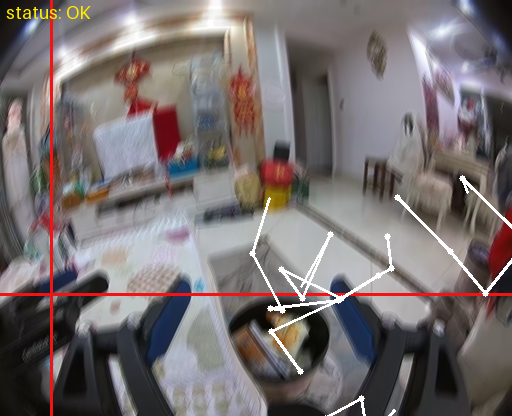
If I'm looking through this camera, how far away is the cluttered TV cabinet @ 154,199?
approximately 5.8 feet
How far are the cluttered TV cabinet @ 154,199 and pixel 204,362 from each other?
approximately 6.2 feet
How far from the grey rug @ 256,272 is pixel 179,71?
approximately 7.5 feet
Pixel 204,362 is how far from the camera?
approximately 0.7 feet
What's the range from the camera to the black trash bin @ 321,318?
approximately 1.2 feet
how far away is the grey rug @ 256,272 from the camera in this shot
approximately 3.8 feet
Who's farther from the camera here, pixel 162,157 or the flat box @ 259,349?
pixel 162,157
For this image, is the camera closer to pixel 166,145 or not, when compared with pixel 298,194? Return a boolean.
true
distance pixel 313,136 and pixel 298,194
approximately 7.4 feet
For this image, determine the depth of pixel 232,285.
approximately 3.5 feet
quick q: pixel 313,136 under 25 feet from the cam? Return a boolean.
true
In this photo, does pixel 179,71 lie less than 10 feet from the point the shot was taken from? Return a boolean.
true
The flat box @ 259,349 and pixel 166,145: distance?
approximately 6.9 feet
